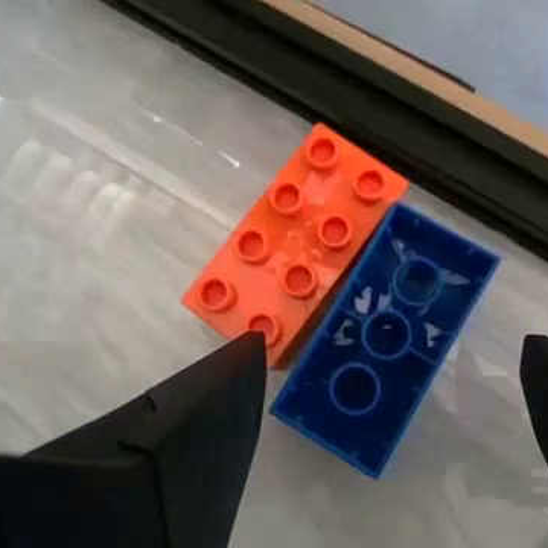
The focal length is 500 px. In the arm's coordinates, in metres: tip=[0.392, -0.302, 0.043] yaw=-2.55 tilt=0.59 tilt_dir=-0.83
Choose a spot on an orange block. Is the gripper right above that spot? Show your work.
Orange block: at (296, 245)
Where the gripper would land: (395, 361)
Error right in the image ≈ -0.027 m
Error up in the image ≈ 0.031 m
Image right, in the arm's axes = (cos(yaw), sin(yaw)) = (cos(-2.55), sin(-2.55)) = (-0.830, -0.558)
Image up, in the arm's axes = (-sin(yaw), cos(yaw)) = (0.558, -0.830)
Move = error right × image right + error up × image up = -0.027 × (-0.830, -0.558) + 0.031 × (0.558, -0.830) = (0.040, -0.011) m
Goal = tip + move = (0.392, -0.302) + (0.040, -0.011) = (0.432, -0.313) m
Length of the move = √(0.040² + (-0.011)²) = 0.041 m
Lined up (within 0.02 m)? 0.041 ≥ 0.02, so no
